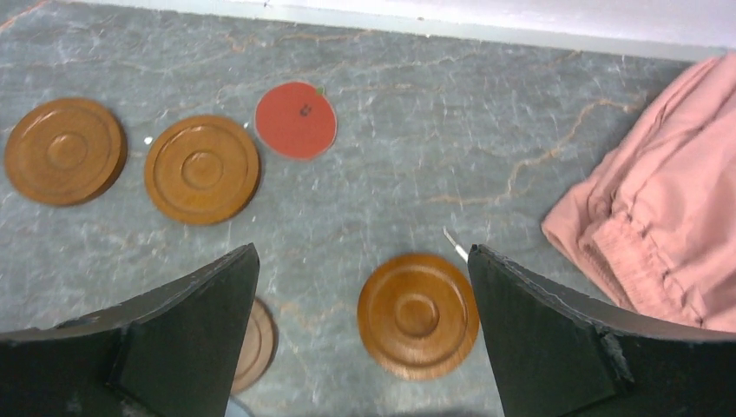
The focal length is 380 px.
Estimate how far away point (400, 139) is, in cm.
37.7
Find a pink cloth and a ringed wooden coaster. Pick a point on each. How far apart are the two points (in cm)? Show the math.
Pink cloth: pixel (640, 225), depth ≈ 31.4 cm
Ringed wooden coaster: pixel (417, 310), depth ≈ 33.8 cm
Gap in the image plane ≈ 20.0 cm
Depth gap = 33.8 − 31.4 = 2.4 cm
Total distance = √(gap in the image plane² + depth gap²) = √(20.0² + 2.4²) = 20.1 cm
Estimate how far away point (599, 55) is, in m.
0.403
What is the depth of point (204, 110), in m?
0.380
